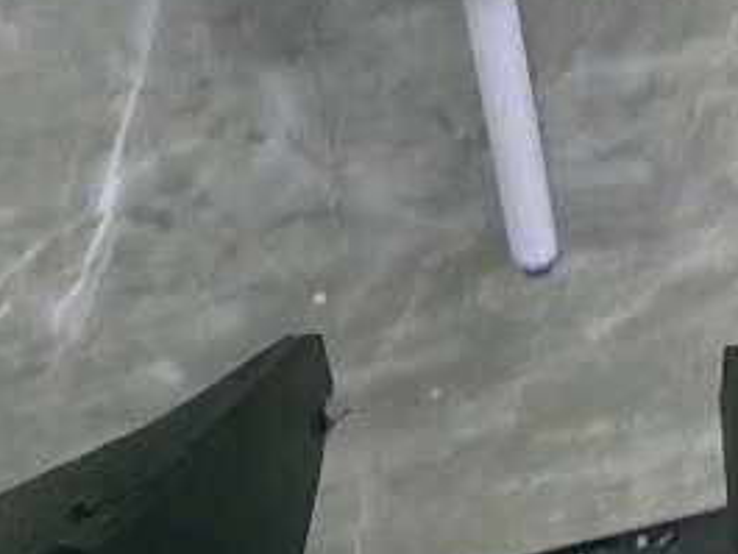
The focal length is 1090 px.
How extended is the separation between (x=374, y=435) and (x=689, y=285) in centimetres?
8.2

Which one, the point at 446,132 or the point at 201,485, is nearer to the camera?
the point at 201,485

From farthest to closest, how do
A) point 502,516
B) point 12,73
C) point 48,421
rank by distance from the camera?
point 502,516 > point 48,421 > point 12,73

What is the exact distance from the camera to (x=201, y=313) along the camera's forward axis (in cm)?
22.4

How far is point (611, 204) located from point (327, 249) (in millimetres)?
60

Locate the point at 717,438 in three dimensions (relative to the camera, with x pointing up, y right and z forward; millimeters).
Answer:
(-46, 98, 298)

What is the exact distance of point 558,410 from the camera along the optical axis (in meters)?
0.272

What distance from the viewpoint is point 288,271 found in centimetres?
22.1

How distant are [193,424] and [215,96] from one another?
9.0cm

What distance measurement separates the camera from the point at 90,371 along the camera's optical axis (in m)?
0.228

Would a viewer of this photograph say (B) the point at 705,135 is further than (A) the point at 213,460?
Yes

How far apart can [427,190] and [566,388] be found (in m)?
0.078

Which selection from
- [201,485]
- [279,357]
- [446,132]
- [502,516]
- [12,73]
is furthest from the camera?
[502,516]

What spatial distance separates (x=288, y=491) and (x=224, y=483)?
24 mm

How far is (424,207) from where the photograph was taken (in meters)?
0.217

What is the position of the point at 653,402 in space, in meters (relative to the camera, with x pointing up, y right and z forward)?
(-0.033, 0.074, 0.279)

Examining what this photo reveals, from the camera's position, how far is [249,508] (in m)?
0.118

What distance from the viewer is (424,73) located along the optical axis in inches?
7.67

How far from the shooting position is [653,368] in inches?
10.61

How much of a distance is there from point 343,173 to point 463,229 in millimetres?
30

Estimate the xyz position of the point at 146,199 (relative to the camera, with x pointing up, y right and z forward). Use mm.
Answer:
(14, -38, 202)

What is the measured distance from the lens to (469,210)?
0.219m

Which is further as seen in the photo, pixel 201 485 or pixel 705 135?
pixel 705 135
